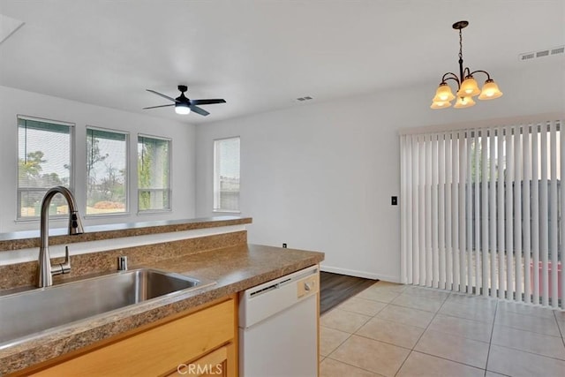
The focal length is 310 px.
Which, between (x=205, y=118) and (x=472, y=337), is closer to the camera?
(x=472, y=337)

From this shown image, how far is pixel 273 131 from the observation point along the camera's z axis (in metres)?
5.64

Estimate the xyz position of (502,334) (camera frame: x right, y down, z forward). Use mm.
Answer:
(1941, 1283, 2730)

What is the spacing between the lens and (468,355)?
239 cm

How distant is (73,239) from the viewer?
1388 mm

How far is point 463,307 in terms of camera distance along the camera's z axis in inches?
132

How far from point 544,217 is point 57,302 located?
424 cm

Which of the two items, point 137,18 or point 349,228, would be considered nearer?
point 137,18

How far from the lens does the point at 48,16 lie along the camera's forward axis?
254cm

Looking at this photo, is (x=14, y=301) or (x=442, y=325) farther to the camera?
(x=442, y=325)

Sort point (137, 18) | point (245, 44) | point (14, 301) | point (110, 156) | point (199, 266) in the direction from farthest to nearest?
point (110, 156)
point (245, 44)
point (137, 18)
point (199, 266)
point (14, 301)

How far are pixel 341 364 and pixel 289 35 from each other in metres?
2.81

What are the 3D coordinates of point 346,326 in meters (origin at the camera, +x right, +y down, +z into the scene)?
(0.60, 1.30, 2.93)

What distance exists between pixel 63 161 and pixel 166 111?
1.85m

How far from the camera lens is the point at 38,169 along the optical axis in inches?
182

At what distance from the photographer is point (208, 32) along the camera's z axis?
280cm

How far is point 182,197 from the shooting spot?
6676 millimetres

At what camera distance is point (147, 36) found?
288 centimetres

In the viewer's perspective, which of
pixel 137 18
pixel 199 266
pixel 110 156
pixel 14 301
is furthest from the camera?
pixel 110 156

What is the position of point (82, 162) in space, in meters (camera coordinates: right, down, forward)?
(-3.28, -0.43, 5.09)

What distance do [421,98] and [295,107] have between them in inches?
79.4

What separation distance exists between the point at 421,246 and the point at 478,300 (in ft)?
2.77

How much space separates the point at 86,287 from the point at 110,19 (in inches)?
91.5
